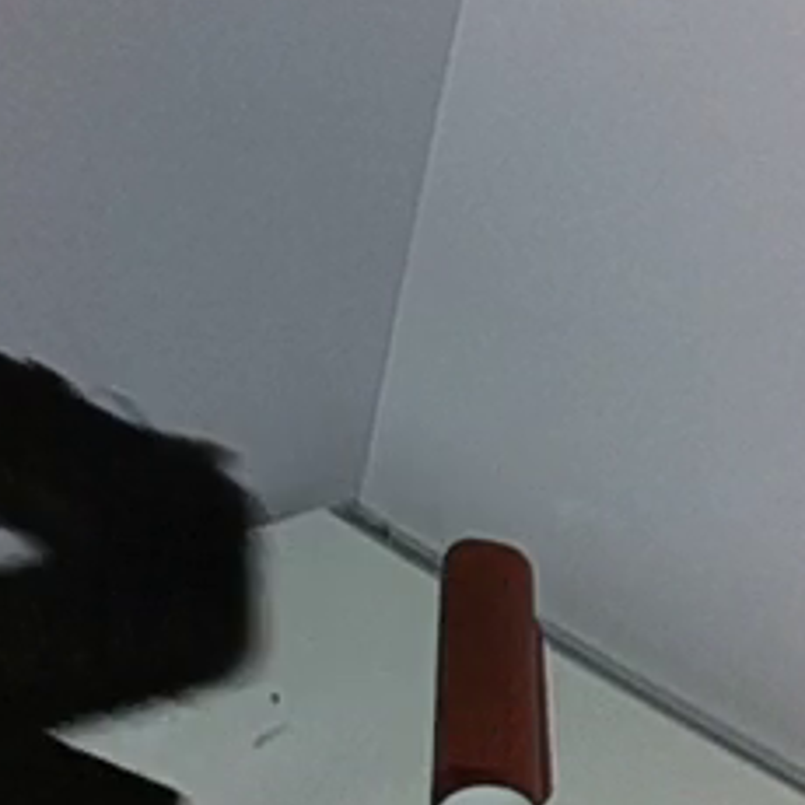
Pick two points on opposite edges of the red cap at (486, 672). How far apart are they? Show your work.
Real span ≈ 1.1 cm
Edge pixels: (439, 672), (544, 672)
Span in pixels = 544 - 439 = 105 px
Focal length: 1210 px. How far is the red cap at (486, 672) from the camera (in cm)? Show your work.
Distance from the camera = focal length × real span / span in pixels = 1210 × 1.1 / 105 = 12.7 cm
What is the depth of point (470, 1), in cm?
73.4
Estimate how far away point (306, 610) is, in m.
0.678
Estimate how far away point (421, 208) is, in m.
0.786
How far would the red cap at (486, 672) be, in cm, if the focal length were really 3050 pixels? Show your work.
Distance from the camera = focal length × real span / span in pixels = 3050 × 1.1 / 105 = 32.0 cm
